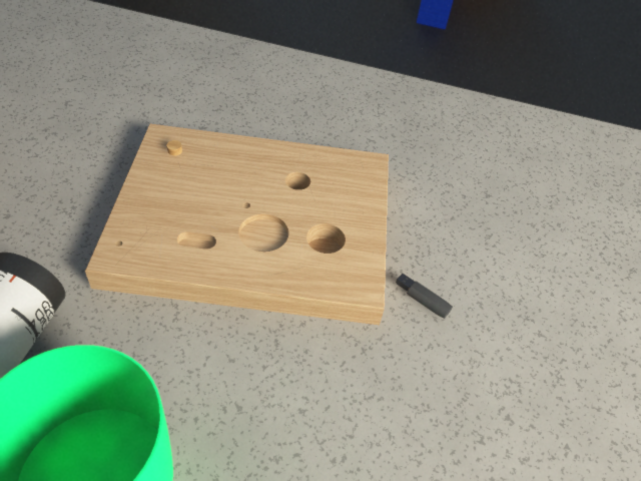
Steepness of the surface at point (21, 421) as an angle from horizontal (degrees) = 88 deg
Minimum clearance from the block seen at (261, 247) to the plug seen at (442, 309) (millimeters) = 11 millimetres
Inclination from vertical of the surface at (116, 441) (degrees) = 90 deg
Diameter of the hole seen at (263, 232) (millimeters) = 38 millimetres
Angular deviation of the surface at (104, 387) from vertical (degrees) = 2 deg
